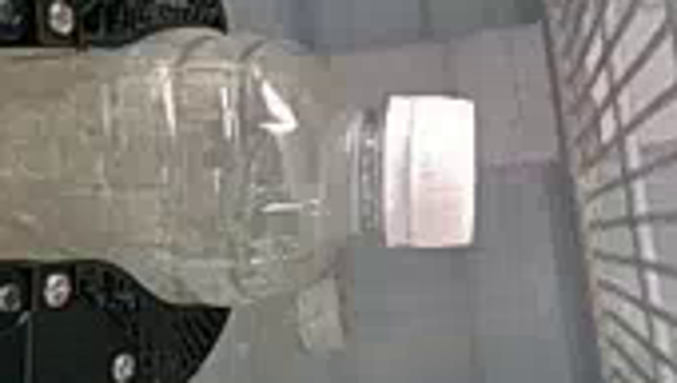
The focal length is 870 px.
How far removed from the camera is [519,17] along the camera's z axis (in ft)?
1.754

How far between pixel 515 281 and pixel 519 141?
0.288ft

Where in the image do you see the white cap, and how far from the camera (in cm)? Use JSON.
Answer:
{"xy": [432, 169], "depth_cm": 15.8}

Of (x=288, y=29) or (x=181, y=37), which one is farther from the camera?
(x=288, y=29)

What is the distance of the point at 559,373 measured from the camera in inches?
20.60

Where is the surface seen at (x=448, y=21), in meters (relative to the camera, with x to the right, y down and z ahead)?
(0.070, -0.108, 0.542)

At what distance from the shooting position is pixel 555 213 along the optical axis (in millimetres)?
525

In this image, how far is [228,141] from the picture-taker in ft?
0.495

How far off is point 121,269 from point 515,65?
0.389 meters

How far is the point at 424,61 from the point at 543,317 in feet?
0.569

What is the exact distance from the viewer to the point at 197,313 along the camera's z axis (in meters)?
0.178

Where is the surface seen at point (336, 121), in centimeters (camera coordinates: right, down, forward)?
(0.0, -1.3, 15.9)

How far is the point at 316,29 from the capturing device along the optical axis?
1.828 feet

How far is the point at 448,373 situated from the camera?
1.758 ft

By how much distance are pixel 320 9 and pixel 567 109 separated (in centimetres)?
17.1

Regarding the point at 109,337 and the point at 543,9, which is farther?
the point at 543,9

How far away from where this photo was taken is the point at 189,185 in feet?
0.495

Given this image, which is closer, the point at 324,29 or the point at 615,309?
the point at 615,309
